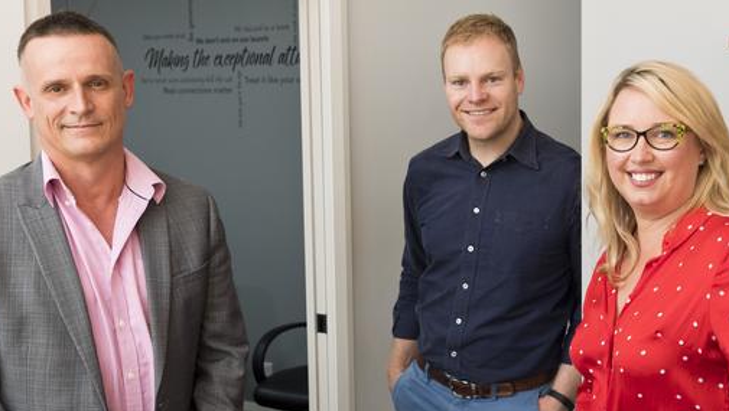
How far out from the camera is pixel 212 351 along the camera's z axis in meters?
2.22

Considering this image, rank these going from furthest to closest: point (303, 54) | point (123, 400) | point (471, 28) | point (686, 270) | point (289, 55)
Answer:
point (289, 55) → point (303, 54) → point (471, 28) → point (123, 400) → point (686, 270)

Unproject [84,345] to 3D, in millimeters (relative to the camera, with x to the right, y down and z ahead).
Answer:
(-528, 264, 1920)

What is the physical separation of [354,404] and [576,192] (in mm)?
1318

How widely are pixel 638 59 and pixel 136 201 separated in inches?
47.6

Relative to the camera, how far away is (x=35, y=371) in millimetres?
1893

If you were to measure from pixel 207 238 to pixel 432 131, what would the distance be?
185cm

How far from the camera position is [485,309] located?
268 centimetres

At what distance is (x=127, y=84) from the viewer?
2093 mm

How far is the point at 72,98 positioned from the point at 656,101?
106 centimetres

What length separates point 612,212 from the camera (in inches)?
77.1

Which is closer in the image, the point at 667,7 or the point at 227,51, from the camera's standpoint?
the point at 667,7

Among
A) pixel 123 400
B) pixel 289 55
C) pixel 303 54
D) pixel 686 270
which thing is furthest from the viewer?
pixel 289 55

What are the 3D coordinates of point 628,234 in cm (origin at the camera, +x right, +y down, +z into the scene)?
(51, 6, 194)

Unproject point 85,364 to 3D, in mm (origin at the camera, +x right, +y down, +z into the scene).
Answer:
(-525, 300, 1921)

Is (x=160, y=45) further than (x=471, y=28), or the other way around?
(x=160, y=45)

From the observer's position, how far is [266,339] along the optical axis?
5.19 m

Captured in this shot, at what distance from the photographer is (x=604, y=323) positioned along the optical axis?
1.91m

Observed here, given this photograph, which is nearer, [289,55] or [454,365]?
[454,365]

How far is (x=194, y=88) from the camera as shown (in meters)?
5.87

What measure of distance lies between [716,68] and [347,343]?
1694mm

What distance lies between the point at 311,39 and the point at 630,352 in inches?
75.7

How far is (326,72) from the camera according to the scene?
336 centimetres
